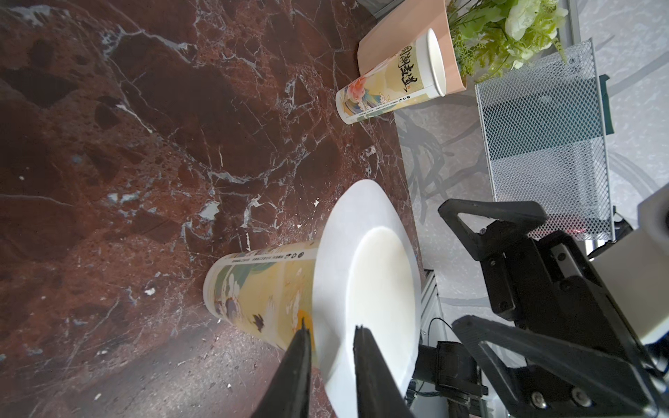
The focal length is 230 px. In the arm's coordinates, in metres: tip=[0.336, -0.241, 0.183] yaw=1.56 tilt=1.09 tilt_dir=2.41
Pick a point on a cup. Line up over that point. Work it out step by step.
Cup: at (261, 290)
Where the gripper would land: (333, 340)
Error right in the picture ≈ 0.015 m (measured parallel to the ground, though from here the point appears left of the landing spot)
Error up in the picture ≈ 0.015 m
Picture right, in the arm's axes = (cos(yaw), sin(yaw)) = (cos(1.56), sin(1.56)) = (0.011, 1.000)
Picture up, in the arm's axes = (-sin(yaw), cos(yaw)) = (-1.000, 0.011)
Move = error right × picture right + error up × picture up = 0.015 × (0.011, 1.000) + 0.015 × (-1.000, 0.011) = (-0.015, 0.015) m
New position = tip + move = (0.336, -0.241) + (-0.015, 0.015) = (0.321, -0.226) m
Length of the move = √((-0.015)² + 0.015²) = 0.021 m
Lined up before the move (within 0.02 m)? 0.021 ≥ 0.02, so no
